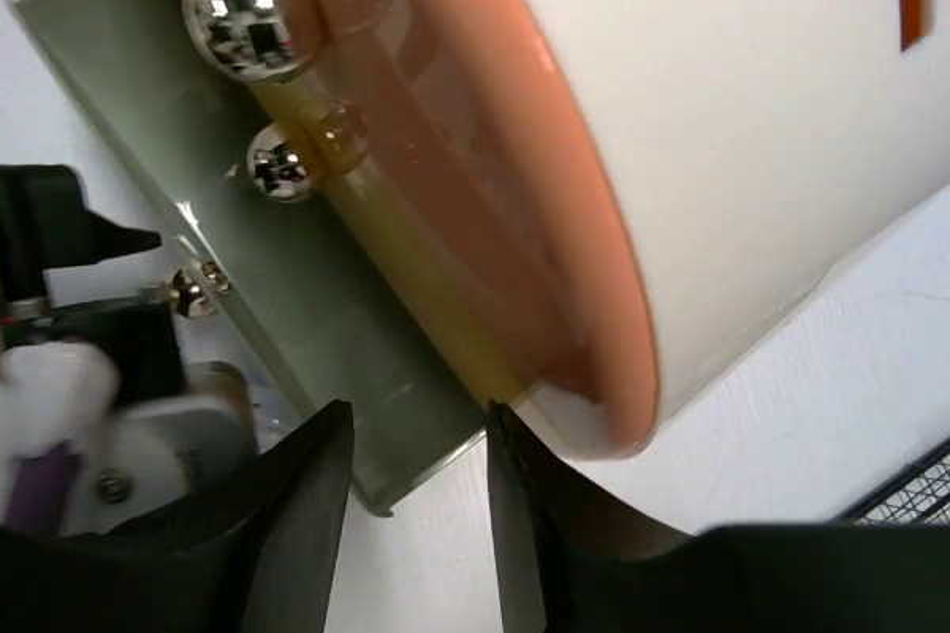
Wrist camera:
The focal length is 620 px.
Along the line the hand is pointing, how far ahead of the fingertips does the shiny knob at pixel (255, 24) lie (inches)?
0.8

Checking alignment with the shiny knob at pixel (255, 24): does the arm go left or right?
left

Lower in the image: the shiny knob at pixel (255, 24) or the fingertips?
the fingertips

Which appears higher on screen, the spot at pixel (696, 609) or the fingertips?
the fingertips

